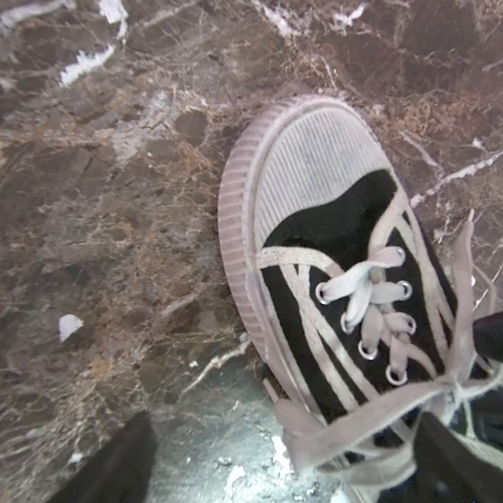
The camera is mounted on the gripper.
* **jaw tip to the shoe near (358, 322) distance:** 61 mm
